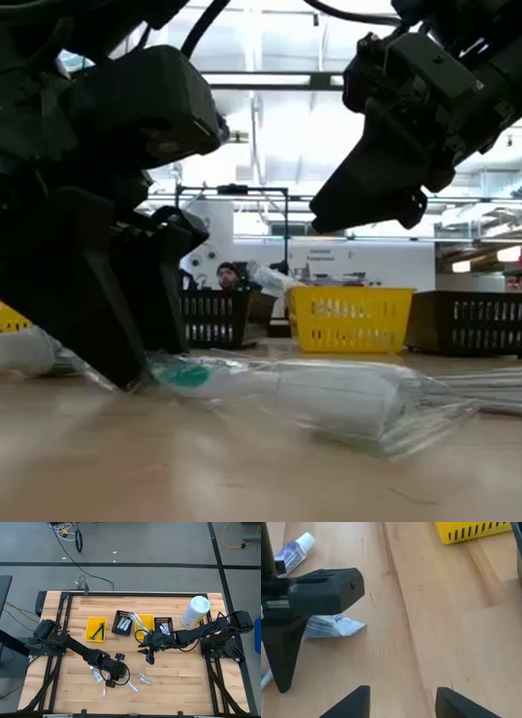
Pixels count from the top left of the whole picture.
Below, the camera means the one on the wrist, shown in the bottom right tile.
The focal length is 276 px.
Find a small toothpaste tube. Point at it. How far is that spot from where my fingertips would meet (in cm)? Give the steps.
Where the fingertips would meet: pixel (409, 696), depth ~ 10.9 cm
Small toothpaste tube: pixel (295, 551), depth ~ 32.1 cm
Ahead = object depth - fingertip depth = 32.1 - 10.9 = 21.2 cm
Right of the fingertips ~ -11.4 cm
Down from the fingertips ~ -13.4 cm
Total distance = sqrt(ahead**2 + right**2 + down**2) = sqrt(21.2**2 + (-11.4)**2 + (-13.4)**2) = 27.5 cm
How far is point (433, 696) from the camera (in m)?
0.213
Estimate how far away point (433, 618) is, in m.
0.253
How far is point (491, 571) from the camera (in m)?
0.269
